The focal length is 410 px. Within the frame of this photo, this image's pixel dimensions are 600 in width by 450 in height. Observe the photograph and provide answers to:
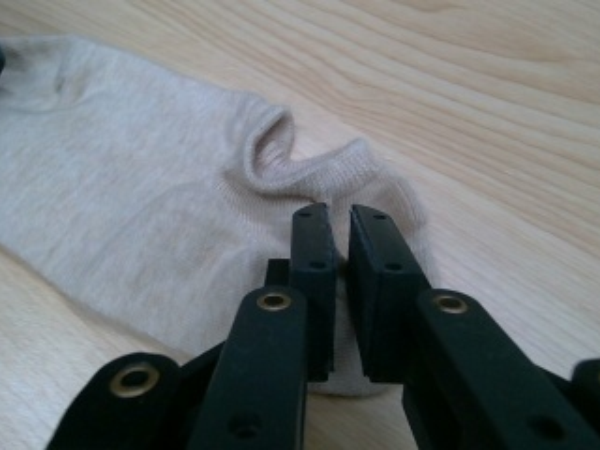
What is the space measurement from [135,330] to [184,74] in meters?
0.100

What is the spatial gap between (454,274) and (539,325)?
0.025 m

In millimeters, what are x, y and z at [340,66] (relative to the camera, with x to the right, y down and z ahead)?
(15, -60, 155)

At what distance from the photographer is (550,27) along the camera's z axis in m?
0.168

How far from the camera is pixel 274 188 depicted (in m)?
0.106

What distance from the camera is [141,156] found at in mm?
116

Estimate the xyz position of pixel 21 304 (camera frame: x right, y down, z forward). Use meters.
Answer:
(-0.075, 0.022, 0.110)

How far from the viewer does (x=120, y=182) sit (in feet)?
0.362

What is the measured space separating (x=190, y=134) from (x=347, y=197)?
51mm

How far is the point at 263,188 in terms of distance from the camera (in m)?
0.106

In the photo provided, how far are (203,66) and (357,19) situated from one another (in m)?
0.067

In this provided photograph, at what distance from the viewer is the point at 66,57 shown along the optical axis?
0.144 meters

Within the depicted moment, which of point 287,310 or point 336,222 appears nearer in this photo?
point 287,310

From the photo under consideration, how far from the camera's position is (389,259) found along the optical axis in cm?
7.6

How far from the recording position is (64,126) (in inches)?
4.85

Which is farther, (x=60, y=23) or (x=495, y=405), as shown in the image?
(x=60, y=23)

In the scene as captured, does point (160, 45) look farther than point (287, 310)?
Yes
